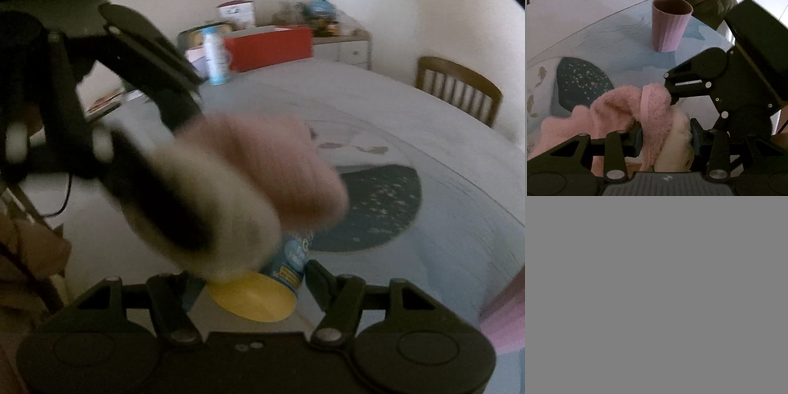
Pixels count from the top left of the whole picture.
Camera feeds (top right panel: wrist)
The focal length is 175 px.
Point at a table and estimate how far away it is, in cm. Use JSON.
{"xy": [552, 19], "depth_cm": 39.3}
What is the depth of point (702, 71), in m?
0.200
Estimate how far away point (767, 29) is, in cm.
11.2
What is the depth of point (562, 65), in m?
0.310
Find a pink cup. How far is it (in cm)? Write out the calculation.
Position in the image: (670, 23)
Edges: (651, 23), (687, 25)
Size in the image = √((687 − 651)² + (25 − 23)²) = 36 px
Physical size ≈ 6.9 cm
Distance = focal length × physical size / size in the image = 175 × 6.9 / 36 = 33.5 cm
